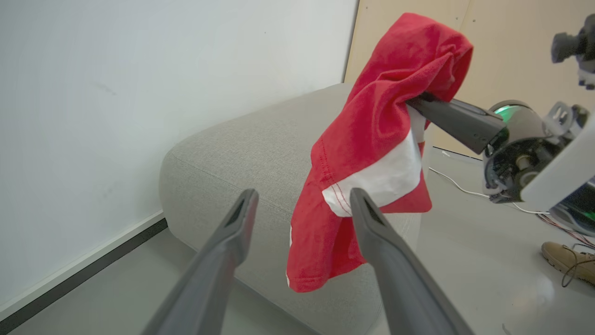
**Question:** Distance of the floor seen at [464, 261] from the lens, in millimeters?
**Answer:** Approximately 729mm.

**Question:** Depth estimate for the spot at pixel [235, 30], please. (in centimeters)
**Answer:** Approximately 70.3cm.

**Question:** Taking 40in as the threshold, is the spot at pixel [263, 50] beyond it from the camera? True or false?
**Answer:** False.

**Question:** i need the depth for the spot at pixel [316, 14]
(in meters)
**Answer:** Approximately 1.064m.

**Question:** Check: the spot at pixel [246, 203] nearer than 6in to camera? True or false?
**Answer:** True.

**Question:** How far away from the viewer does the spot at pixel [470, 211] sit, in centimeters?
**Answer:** Approximately 95.6cm.

